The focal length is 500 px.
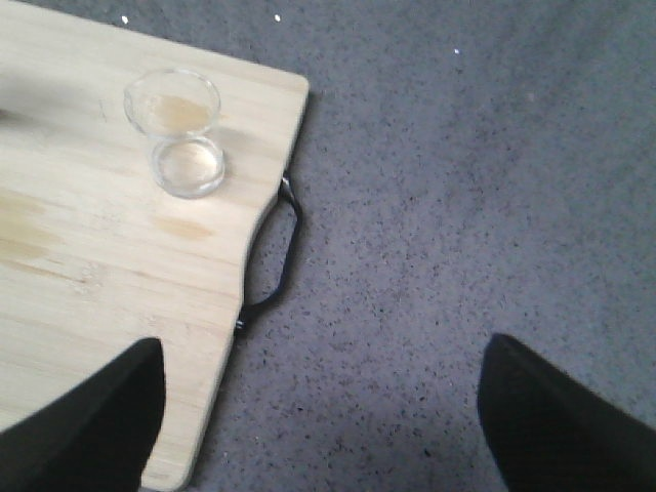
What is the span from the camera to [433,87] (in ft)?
1.333

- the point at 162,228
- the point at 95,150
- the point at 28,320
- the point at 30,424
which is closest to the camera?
the point at 30,424

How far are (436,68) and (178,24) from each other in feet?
0.692

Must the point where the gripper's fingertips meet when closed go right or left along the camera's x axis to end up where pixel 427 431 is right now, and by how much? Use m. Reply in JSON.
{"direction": "right", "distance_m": 0.052}

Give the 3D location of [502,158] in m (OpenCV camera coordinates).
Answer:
(0.129, -0.058, 0.380)

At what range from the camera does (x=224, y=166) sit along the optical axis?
32.2 cm

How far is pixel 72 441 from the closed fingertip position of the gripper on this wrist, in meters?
0.057

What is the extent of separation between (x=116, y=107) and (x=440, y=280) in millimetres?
241

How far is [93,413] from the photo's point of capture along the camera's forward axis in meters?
0.083

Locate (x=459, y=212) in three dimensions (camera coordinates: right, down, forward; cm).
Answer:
(8.9, -1.6, 35.0)

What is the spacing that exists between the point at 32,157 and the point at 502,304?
305 mm

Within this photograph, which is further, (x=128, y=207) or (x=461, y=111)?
(x=461, y=111)

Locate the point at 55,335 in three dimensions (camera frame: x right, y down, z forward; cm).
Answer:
(-14.1, 5.1, 25.8)

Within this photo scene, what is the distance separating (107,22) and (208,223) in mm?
210

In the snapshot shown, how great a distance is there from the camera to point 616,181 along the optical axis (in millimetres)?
382

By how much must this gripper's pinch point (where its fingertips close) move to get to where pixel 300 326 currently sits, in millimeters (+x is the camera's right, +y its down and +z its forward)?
(-19, 22, 178)

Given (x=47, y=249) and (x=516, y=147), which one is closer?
(x=47, y=249)

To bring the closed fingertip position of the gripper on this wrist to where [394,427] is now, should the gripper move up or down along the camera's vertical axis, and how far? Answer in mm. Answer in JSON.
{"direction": "down", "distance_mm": 73}

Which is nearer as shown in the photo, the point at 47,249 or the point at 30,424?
the point at 30,424

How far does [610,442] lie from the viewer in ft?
0.241

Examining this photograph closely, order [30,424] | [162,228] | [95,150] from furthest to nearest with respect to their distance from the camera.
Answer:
[95,150] → [162,228] → [30,424]

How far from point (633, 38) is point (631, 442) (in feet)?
1.675

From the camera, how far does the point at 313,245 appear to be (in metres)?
0.323

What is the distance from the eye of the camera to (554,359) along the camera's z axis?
1.006 ft

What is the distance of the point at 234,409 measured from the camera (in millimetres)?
269

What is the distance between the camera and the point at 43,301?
0.871 ft

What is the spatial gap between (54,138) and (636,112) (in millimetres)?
442
